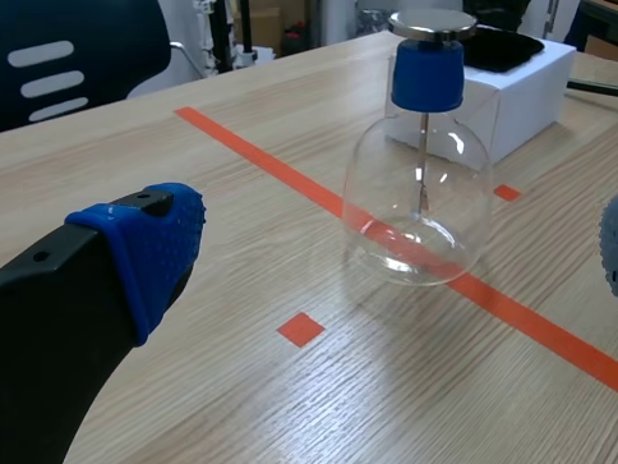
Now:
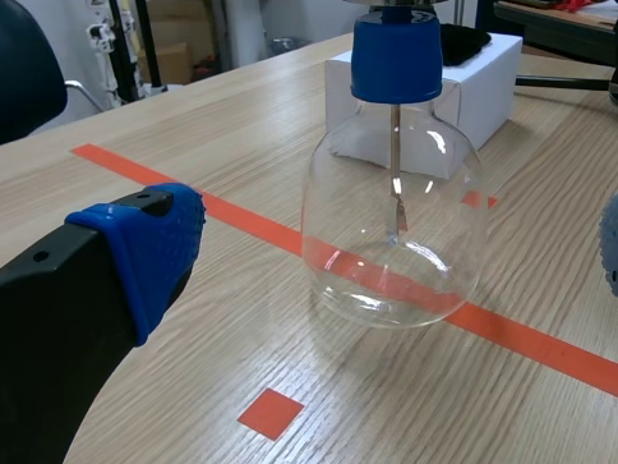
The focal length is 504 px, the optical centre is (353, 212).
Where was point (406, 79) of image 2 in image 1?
[431, 94]
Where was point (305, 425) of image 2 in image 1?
[324, 341]
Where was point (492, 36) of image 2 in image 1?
[546, 45]
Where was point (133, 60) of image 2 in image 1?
[229, 22]
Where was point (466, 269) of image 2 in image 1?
[466, 245]
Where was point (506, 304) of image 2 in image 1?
[501, 280]
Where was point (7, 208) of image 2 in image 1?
[124, 154]
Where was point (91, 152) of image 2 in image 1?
[189, 114]
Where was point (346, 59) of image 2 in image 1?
hidden
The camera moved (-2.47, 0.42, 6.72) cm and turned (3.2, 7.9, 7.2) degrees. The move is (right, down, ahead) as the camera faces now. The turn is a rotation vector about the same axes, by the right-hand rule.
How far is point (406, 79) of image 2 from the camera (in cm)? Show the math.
Match in image 1: (431, 94)
Lens distortion: small
With the camera's turn undone = (431, 94) rotated by (-3.2, -7.9, -7.2) degrees = (347, 120)
Shift in x = 347 - 406 = -59 px
Pixels from centre = 347 - 353 = -6 px
Depth = (focal length * move right - pixels from centre * move ahead) / shift = (504 * (-2.47) - (-6) * 6.72) / (-59) = (-1244.88 - (-40.32)) / (-59) = -1204.56 / (-59) = 20.4 cm
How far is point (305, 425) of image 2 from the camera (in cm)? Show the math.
Match in image 1: (324, 341)
Lens distortion: small
With the camera's turn undone = (324, 341) rotated by (-3.2, -7.9, -7.2) degrees = (271, 381)
Shift in y = 381 - 425 = -44 px
Pixels from centre = 381 - 212 = 169 px
Depth = (focal length * move down - pixels from centre * move ahead) / shift = (504 * 0.42 - 169 * 6.72) / (-44) = (211.68 - 1135.68) / (-44) = -924 / (-44) = 21.0 cm
